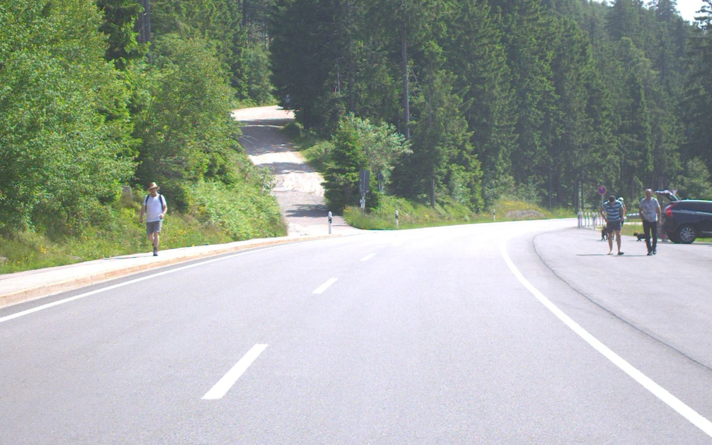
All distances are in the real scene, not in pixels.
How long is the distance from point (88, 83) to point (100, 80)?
4865 mm

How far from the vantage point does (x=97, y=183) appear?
36583mm

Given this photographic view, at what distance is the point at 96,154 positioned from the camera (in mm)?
37555

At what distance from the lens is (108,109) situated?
39147 millimetres

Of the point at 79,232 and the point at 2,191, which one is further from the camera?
the point at 79,232

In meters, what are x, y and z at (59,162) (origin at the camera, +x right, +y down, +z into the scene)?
(-6.44, -1.30, 33.08)

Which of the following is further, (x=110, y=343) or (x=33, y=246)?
(x=33, y=246)

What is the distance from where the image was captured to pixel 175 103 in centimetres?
5396

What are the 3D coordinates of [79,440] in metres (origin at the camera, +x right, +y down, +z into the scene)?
(-1.70, 1.33, 9.38)

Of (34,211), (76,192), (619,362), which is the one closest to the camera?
(619,362)

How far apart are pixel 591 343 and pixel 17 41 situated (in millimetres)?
20180

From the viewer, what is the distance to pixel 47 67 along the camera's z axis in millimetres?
33273

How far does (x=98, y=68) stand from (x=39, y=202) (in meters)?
3.36

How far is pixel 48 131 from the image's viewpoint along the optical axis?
3389cm

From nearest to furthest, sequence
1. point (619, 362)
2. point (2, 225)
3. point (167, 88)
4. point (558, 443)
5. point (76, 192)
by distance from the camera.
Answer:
1. point (558, 443)
2. point (619, 362)
3. point (2, 225)
4. point (76, 192)
5. point (167, 88)

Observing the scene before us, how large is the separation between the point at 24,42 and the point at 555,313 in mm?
16973

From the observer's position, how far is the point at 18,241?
106ft

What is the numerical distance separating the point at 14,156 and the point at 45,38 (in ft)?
9.11

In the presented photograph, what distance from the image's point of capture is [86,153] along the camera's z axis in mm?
36743

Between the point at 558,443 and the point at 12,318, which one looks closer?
the point at 558,443

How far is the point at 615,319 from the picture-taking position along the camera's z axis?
1901cm

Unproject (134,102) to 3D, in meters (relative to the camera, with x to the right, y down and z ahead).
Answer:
(-6.99, -3.77, 48.16)

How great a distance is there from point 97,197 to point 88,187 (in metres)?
1.44
